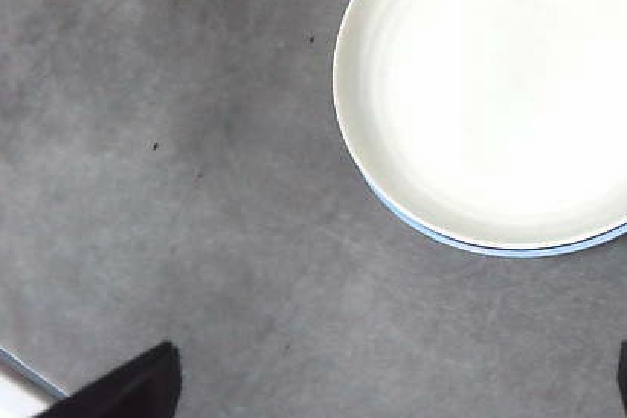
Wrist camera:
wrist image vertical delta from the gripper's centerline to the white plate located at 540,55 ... up: 0.8cm
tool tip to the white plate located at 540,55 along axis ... 27.9cm
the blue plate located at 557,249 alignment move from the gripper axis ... right: 7.4cm, down: 6.8cm
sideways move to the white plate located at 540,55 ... right: 7.8cm
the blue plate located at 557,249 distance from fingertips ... 21.4cm
